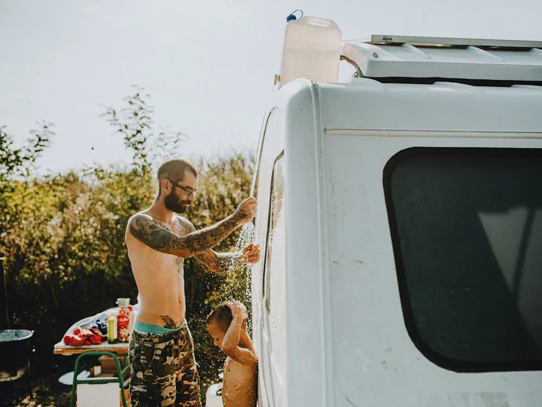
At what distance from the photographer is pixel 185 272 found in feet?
20.8

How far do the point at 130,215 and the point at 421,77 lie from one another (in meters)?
6.16

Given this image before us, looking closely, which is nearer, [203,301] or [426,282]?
[426,282]

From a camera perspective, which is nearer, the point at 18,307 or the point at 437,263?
the point at 437,263

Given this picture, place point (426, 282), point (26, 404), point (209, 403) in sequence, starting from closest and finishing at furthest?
1. point (426, 282)
2. point (209, 403)
3. point (26, 404)

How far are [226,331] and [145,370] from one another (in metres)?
1.27

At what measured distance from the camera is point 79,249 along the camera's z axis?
7438 mm

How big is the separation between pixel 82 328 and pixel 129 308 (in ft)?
1.54

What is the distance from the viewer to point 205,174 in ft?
24.9

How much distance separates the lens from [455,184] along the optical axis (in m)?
1.30

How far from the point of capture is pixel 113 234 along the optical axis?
727cm

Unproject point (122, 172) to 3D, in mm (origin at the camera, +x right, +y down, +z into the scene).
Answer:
(-2490, -511, 7456)

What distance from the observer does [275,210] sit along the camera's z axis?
5.95 ft

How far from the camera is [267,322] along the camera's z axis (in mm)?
1810

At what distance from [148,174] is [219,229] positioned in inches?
191

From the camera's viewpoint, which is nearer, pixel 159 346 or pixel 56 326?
pixel 159 346

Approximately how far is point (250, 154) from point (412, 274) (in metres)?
6.53

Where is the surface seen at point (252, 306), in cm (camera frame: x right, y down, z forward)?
(-11, 62, 265)

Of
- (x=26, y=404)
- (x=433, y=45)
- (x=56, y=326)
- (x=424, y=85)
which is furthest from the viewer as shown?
(x=56, y=326)

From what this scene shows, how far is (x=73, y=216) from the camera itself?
303 inches

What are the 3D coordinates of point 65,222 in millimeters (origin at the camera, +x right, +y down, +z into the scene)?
(-3526, 319, 7655)

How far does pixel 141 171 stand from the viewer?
726 centimetres

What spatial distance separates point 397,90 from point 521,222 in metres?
0.54
